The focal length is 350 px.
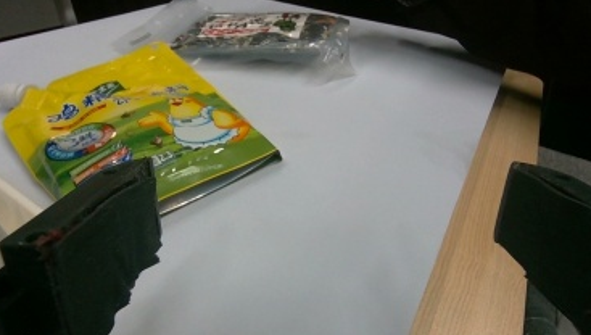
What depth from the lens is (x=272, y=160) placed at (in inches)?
9.88

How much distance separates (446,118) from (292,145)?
0.15 metres

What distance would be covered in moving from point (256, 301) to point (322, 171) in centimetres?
10.6

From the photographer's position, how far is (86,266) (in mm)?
61

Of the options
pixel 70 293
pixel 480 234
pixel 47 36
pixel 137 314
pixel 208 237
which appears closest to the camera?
pixel 70 293

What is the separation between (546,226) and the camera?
0.248 feet

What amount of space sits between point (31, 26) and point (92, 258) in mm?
1885

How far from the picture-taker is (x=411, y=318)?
16.5 cm

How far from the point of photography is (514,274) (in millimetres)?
208

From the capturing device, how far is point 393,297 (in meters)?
0.17

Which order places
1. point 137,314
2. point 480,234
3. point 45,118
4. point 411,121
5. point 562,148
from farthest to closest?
point 562,148, point 411,121, point 45,118, point 480,234, point 137,314

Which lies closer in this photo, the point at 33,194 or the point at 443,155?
the point at 33,194

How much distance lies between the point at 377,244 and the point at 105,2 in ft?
7.64

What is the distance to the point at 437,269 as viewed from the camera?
0.21 meters

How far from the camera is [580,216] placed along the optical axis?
0.223ft

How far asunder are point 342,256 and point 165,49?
0.901 feet

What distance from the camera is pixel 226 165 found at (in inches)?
8.79

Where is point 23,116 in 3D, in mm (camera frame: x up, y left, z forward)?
(38, 202, 256)

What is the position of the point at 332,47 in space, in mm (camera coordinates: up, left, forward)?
(124, -38, 360)

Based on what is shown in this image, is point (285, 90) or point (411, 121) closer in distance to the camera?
point (411, 121)

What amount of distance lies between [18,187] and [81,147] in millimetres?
45

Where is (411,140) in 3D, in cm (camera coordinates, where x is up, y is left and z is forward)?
(2.1, -9.3, 28.1)
